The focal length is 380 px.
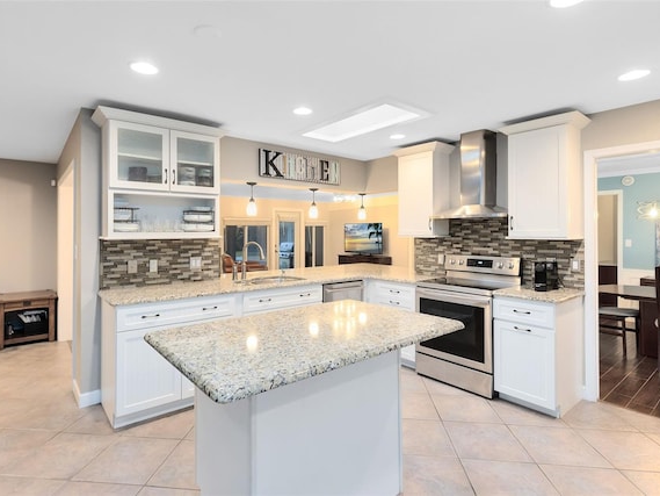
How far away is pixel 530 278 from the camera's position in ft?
11.2

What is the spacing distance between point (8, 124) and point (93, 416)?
2.59m

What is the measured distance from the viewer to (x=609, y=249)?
6.04 metres

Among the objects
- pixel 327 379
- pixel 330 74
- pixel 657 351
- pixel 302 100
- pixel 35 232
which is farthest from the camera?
pixel 35 232

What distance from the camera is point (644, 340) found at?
4010 millimetres

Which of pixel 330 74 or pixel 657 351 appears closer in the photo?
pixel 330 74

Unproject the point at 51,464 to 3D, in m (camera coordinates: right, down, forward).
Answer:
(-1.65, 1.28, 2.32)

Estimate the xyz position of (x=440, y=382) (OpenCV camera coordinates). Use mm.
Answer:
(1015, 1235, 3460)

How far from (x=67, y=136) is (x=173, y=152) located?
4.74ft

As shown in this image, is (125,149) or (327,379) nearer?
(327,379)

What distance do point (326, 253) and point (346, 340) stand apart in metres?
9.02

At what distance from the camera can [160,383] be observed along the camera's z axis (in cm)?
283

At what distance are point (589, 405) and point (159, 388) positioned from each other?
3311 millimetres

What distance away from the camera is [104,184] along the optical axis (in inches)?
116

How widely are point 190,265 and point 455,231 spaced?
269 centimetres

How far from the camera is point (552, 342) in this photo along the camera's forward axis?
2.72m

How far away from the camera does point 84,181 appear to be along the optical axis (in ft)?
9.82

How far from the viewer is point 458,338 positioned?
330cm

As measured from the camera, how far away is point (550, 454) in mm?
2305

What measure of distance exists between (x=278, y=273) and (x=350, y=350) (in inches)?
115

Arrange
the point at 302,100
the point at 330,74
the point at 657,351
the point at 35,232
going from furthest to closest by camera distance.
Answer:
the point at 35,232, the point at 657,351, the point at 302,100, the point at 330,74

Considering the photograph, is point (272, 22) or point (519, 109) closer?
point (272, 22)

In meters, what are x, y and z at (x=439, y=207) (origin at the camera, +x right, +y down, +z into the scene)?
(1.15, -0.43, 3.96)
